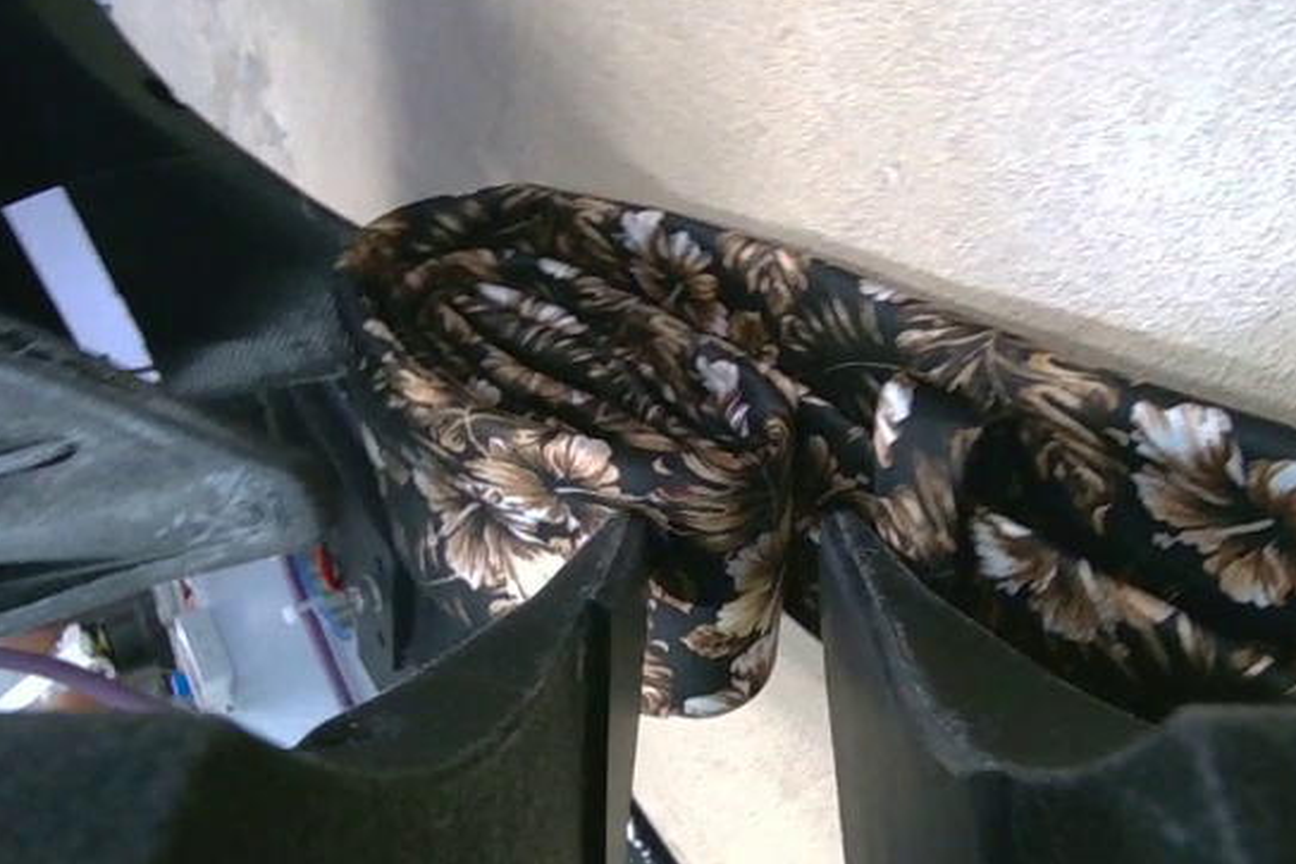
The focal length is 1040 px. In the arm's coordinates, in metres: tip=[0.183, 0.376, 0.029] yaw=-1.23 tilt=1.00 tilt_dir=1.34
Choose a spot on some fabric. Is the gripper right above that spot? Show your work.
Fabric: at (624, 359)
Where the gripper would land: (830, 494)
Gap right in the picture ≈ -0.026 m
Gap up in the picture ≈ 0.019 m
Picture right, in the arm's axes = (cos(yaw), sin(yaw)) = (cos(-1.23), sin(-1.23)) = (0.334, -0.942)
Picture up, in the arm's axes = (-sin(yaw), cos(yaw)) = (0.942, 0.334)
Move = gap right × picture right + gap up × picture up = -0.026 × (0.334, -0.942) + 0.019 × (0.942, 0.334) = (0.009, 0.031) m
Goal = tip + move = (0.183, 0.376) + (0.009, 0.031) = (0.192, 0.407) m
Length of the move = √(0.009² + 0.031²) = 0.032 m
Lined up (within 0.02 m)? 0.032 ≥ 0.02, so no
